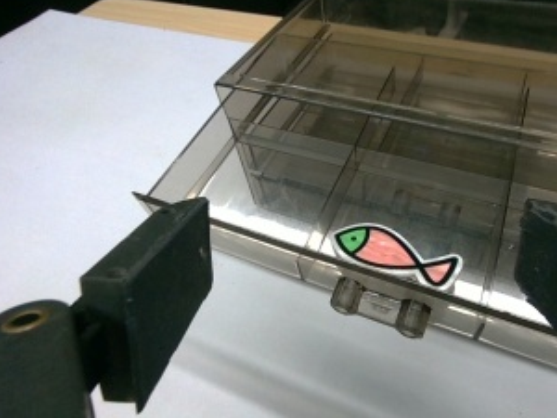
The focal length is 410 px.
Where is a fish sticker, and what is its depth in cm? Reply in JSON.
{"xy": [368, 244], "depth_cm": 17.2}
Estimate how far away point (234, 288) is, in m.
0.25
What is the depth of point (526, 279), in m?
0.09
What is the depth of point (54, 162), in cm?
33.9
